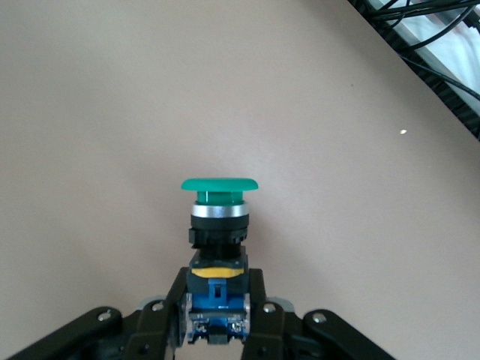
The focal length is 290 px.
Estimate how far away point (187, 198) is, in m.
0.34
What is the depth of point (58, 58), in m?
0.35
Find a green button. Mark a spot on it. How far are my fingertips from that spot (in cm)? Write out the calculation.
Where the fingertips would meet: pixel (222, 286), depth ≈ 16.4 cm
Green button: pixel (223, 191), depth ≈ 13.2 cm
Ahead = object depth - fingertip depth = 13.2 - 16.4 = -3.2 cm
Right of the fingertips ≈ 0.3 cm
Down from the fingertips ≈ -5.5 cm
Distance = √(ahead² + right² + down²) = √((-3.2)² + 0.3² + (-5.5)²) = 6.4 cm
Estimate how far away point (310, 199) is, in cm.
33.5
